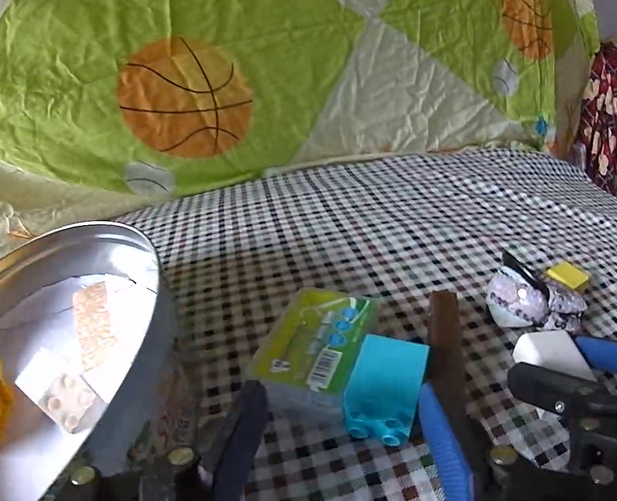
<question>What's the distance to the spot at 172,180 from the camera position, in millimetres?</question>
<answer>Its depth is about 423 millimetres.</answer>
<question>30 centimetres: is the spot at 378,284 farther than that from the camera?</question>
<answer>no</answer>
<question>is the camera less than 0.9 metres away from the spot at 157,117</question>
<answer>yes</answer>
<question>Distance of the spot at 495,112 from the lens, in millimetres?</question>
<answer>The spot at 495,112 sits about 493 millimetres away.</answer>
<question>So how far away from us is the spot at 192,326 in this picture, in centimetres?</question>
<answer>That's 22.9 centimetres.</answer>
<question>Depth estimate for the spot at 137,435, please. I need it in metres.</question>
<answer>0.108 metres from the camera.</answer>
